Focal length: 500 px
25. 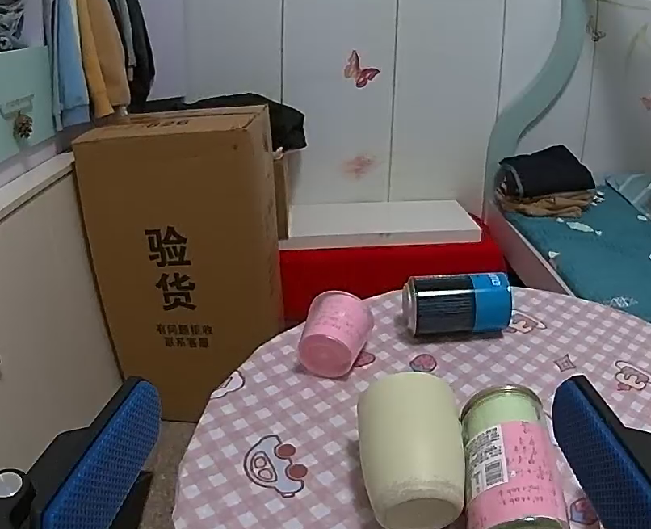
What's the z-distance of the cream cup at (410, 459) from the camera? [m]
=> 0.31 m.
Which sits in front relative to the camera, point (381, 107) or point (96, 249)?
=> Point (96, 249).
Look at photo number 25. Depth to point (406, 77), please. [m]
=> 1.66 m.
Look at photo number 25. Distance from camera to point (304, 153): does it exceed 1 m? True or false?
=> True.
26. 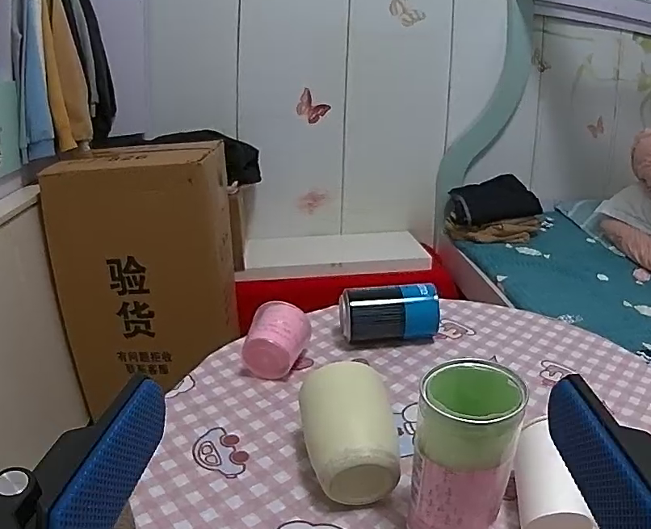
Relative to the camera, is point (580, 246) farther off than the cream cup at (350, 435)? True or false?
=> True.
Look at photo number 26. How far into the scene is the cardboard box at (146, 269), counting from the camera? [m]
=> 1.16 m.
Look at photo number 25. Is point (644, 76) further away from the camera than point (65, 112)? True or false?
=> True.
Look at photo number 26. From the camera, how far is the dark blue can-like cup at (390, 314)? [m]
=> 0.57 m.
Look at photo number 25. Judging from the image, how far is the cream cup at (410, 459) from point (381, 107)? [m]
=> 1.57 m.
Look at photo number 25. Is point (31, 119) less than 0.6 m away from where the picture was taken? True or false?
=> False.
